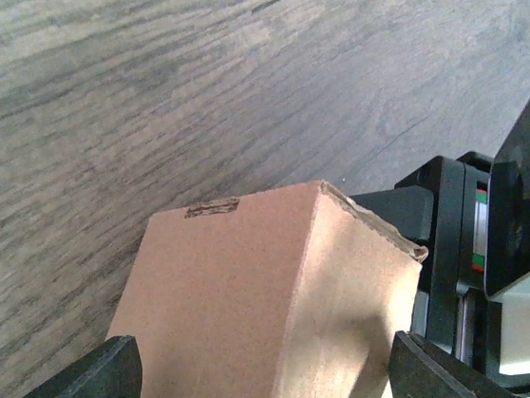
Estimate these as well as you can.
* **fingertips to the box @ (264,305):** 2.0 cm
